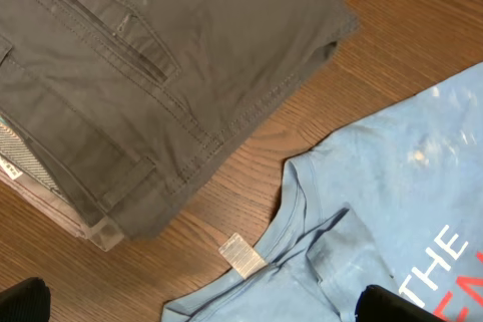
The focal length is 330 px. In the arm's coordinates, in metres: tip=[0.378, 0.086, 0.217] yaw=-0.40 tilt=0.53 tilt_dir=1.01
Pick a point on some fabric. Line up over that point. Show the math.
Fabric: at (131, 85)
Going straight down, the gripper lands at: (182, 231)
Offset right in the image: about -0.043 m
Offset up in the image: about 0.117 m
Image right, in the arm's axes = (cos(yaw), sin(yaw)) = (cos(-0.40), sin(-0.40)) = (0.921, -0.389)
Image up, in the arm's axes = (-sin(yaw), cos(yaw)) = (0.389, 0.921)
Move = offset right * image right + offset up * image up = -0.043 * (0.921, -0.389) + 0.117 * (0.389, 0.921) = (0.006, 0.124) m
New position = tip + move = (0.378, 0.086) + (0.006, 0.124) = (0.384, 0.210) m
Distance to move = sqrt(0.006^2 + 0.124^2) = 0.124 m
Lined up before moving (within 0.02 m)? 0.124 >= 0.02, so no
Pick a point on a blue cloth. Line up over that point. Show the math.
Blue cloth: at (401, 215)
Going straight down, the gripper lands at: (182, 231)
Offset right in the image: about 0.227 m
Offset up in the image: about 0.019 m
Image right, in the arm's axes = (cos(yaw), sin(yaw)) = (cos(-0.40), sin(-0.40)) = (0.921, -0.389)
Image up, in the arm's axes = (-sin(yaw), cos(yaw)) = (0.389, 0.921)
Move = offset right * image right + offset up * image up = 0.227 * (0.921, -0.389) + 0.019 * (0.389, 0.921) = (0.216, -0.071) m
New position = tip + move = (0.378, 0.086) + (0.216, -0.071) = (0.594, 0.015) m
Distance to move = sqrt(0.216^2 + (-0.071)^2) = 0.227 m
Lined up before moving (within 0.02 m)? 0.227 >= 0.02, so no
